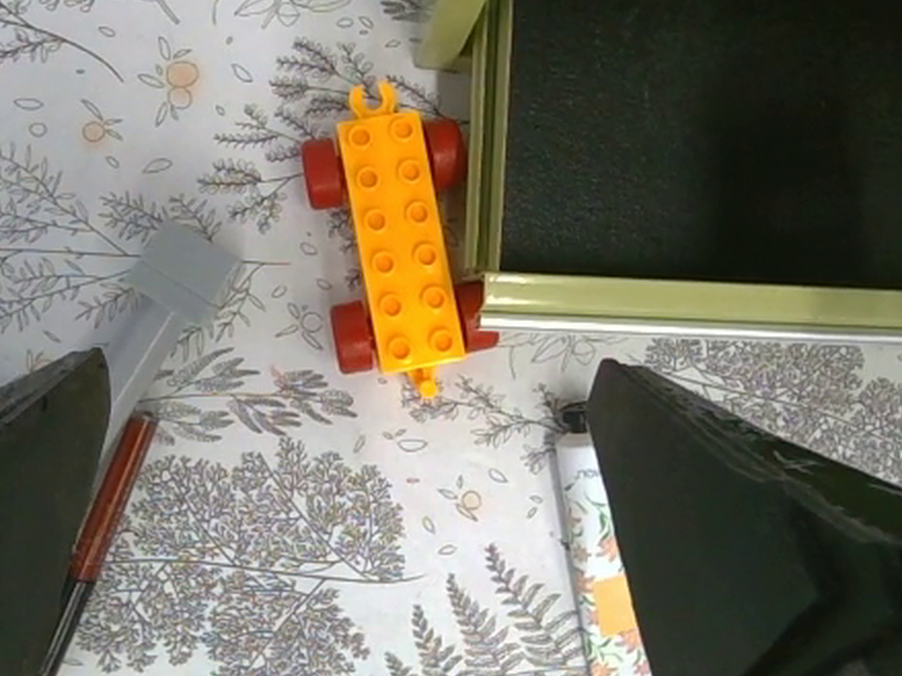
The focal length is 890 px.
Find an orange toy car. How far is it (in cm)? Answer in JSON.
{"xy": [409, 331], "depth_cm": 32.4}
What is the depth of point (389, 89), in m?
0.338
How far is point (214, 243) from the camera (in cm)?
32.2
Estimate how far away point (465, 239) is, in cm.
32.9
